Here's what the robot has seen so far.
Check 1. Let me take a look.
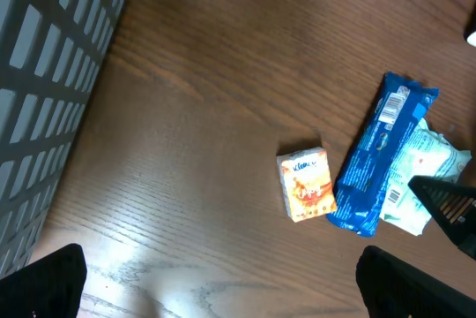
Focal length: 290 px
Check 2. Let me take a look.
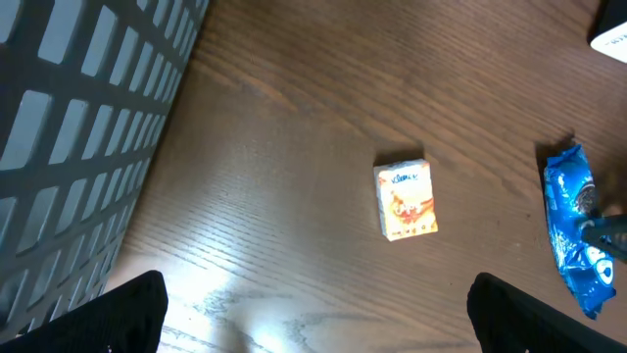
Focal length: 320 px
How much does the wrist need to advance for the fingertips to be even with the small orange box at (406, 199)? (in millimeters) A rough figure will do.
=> approx. 202 millimeters
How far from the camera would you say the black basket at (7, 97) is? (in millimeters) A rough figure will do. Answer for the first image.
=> approx. 135 millimeters
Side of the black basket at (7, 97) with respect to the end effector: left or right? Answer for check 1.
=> left
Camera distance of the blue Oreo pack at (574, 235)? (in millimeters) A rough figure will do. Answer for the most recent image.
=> approx. 353 millimeters
